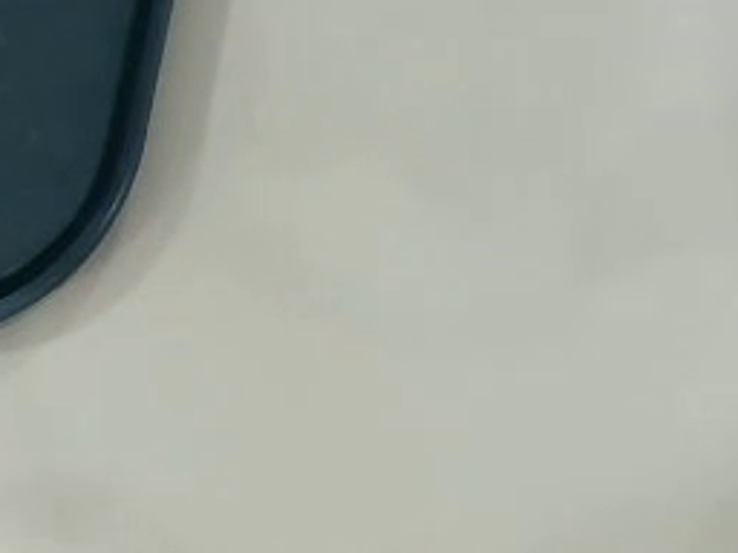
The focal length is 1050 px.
Question: Give me the depth of point (12, 419). Report lengths in inches. Round it. Number only.
Answer: 10

Question: Judging from the image, how far is point (12, 419) from point (601, 165) (inches)? Round it. Number only.
Answer: 7

Question: Does point (433, 18) fall at a range of less than 5.1 inches from the camera?
Answer: no

Question: Quick one: depth of point (601, 165) (inches)? Round it. Number only.
Answer: 11

Question: Where along the depth axis is point (260, 537), counting from the camera (inches)? Round it. Number only.
Answer: 10

